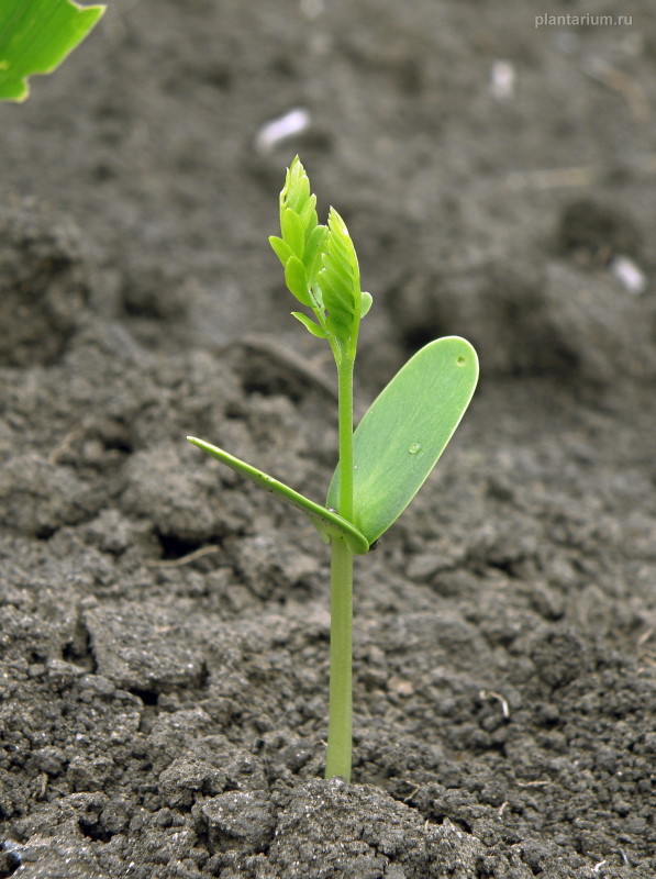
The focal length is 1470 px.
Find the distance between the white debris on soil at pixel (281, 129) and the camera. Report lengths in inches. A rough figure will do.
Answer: Close to 11in.
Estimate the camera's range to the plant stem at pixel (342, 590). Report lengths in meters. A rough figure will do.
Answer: Roughly 0.14m from the viewpoint.
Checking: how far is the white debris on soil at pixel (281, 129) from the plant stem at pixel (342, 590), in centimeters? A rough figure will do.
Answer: approx 15cm
